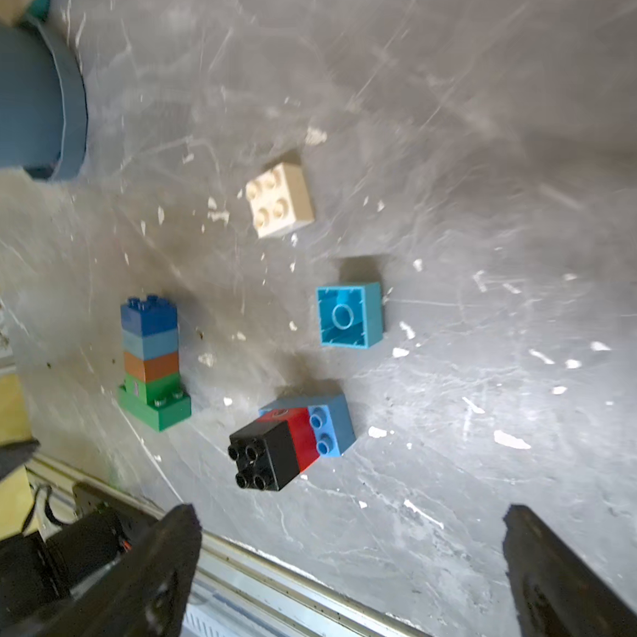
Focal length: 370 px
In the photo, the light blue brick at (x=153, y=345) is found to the left of the gripper.
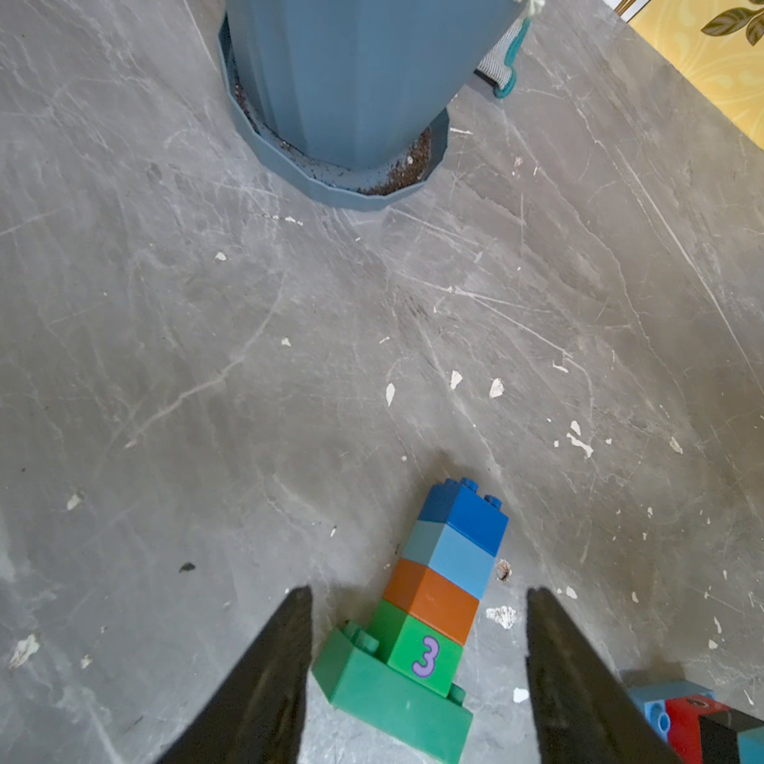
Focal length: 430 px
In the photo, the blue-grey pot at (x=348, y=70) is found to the left of the gripper.
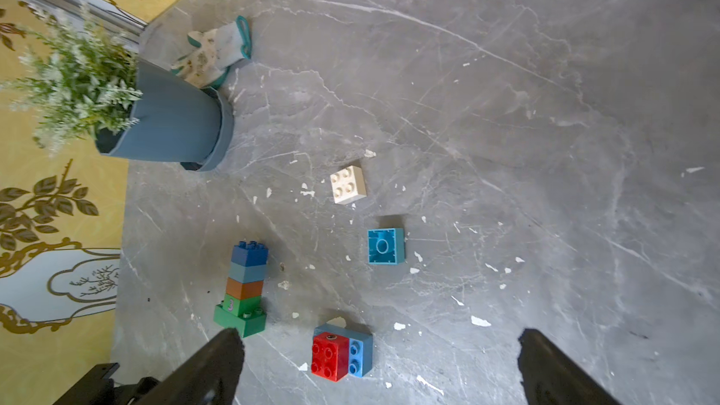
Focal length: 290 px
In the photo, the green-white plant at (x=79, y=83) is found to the left of the gripper.
